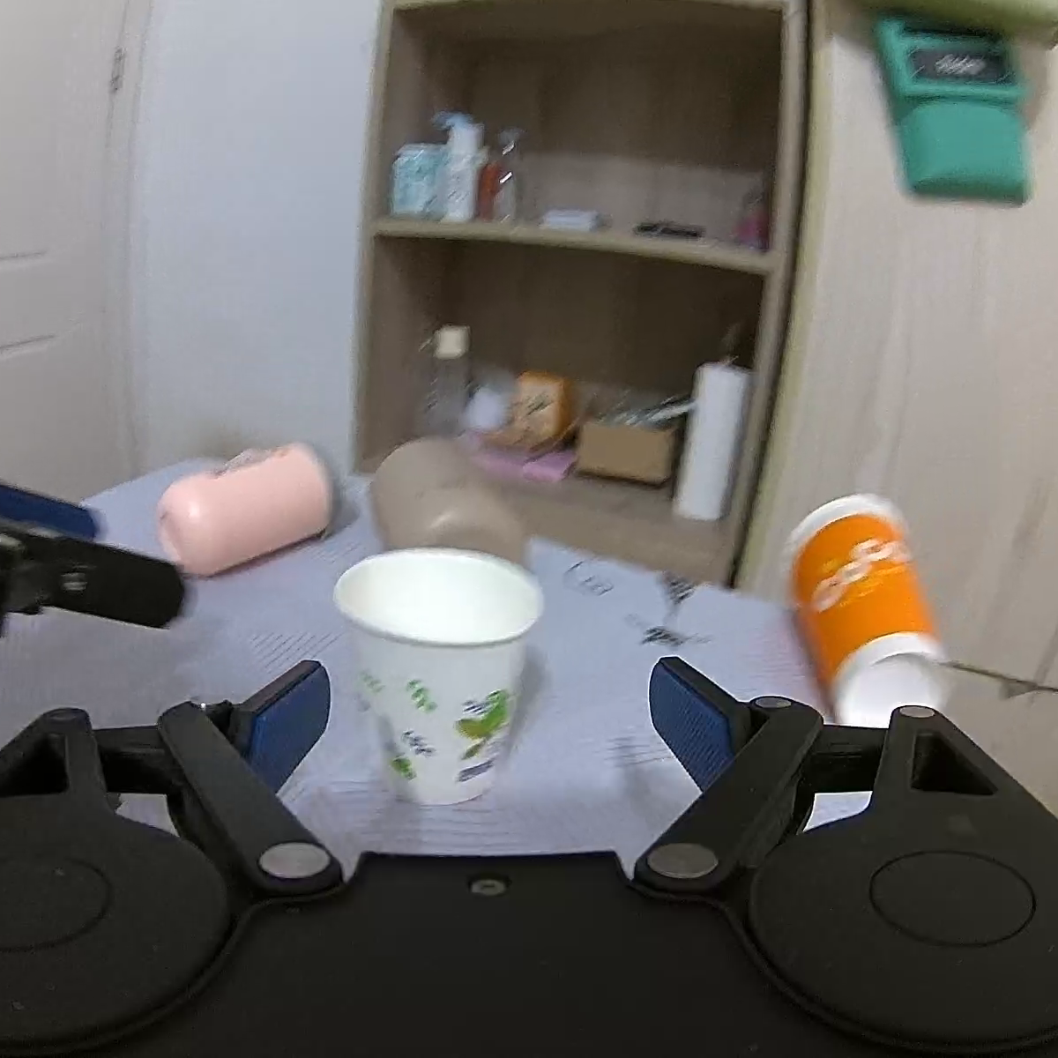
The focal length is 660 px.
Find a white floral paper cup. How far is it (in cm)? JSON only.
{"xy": [448, 618], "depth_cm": 25.2}
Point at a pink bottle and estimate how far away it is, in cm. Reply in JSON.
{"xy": [271, 498], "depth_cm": 38.0}
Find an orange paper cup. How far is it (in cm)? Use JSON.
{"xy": [854, 586], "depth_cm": 30.3}
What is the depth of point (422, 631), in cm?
24.9
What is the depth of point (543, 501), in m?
0.76
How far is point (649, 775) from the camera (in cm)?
25.6
